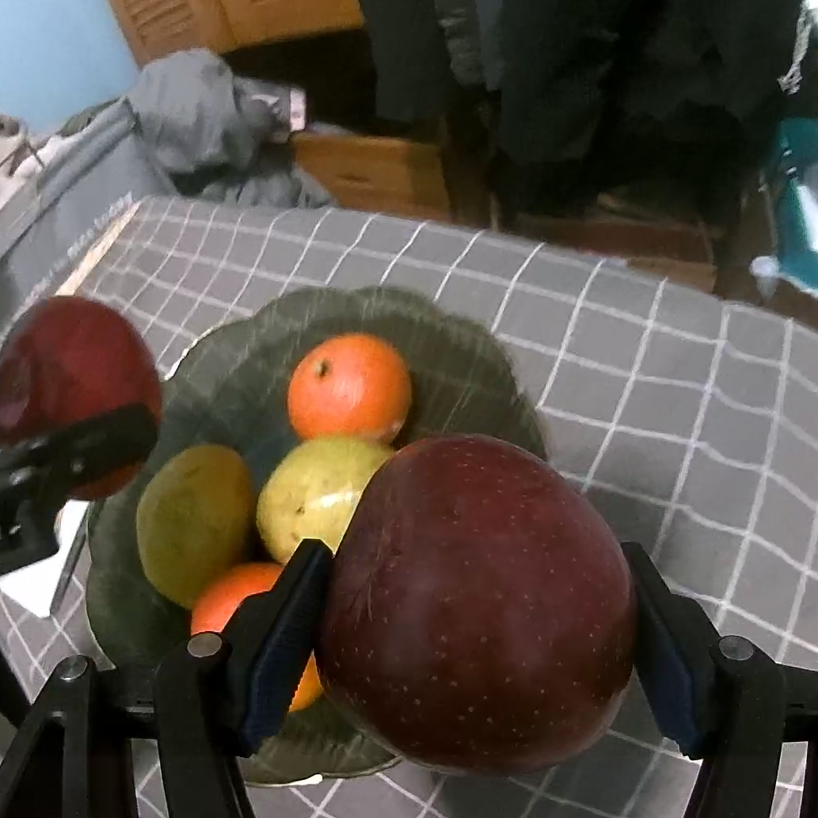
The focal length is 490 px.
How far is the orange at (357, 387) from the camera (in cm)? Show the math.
True size ≈ 5.9 cm
Edge pixels: (290, 384), (411, 390)
Size in the image = √((411 − 290)² + (390 − 384)²) = 121 px
Depth = focal length × true size / size in the image = 490 × 5.9 / 121 = 23.9 cm
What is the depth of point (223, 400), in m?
0.263
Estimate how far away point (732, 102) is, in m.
0.359
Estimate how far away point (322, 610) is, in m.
0.091
